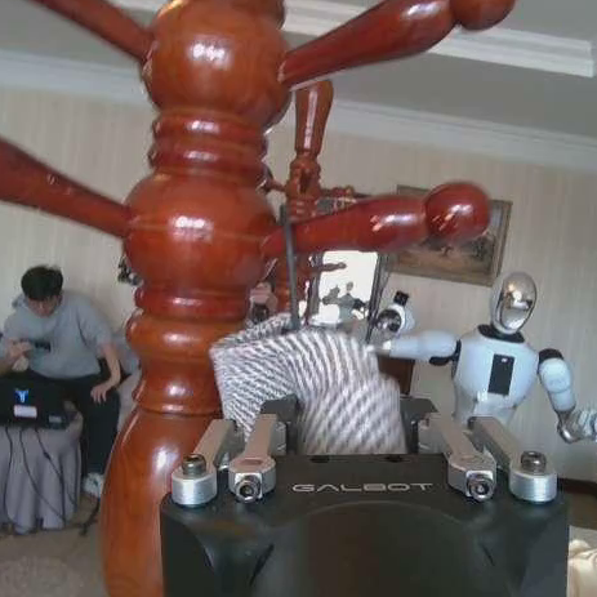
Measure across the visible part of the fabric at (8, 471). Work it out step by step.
Physical span ≈ 42.6 cm
Opposite edges: (7, 427), (11, 524)
Span in pixels = √((11 - 7)² + (524 - 427)²) = 97 px
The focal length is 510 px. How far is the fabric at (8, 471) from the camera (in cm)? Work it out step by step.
Distance = focal length × physical span / span in pixels = 510 × 42.6 / 97 = 224.0 cm
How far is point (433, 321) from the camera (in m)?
3.591
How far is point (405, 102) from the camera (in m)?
3.337
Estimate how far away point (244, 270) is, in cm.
27.6
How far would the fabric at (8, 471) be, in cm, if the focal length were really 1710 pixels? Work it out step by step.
Distance = focal length × physical span / span in pixels = 1710 × 42.6 / 97 = 751.0 cm
